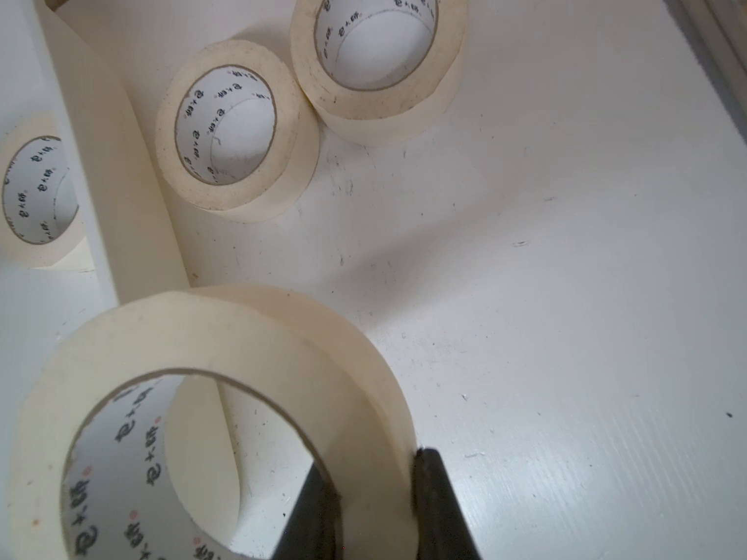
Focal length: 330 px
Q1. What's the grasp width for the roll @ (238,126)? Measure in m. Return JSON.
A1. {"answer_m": 0.119}

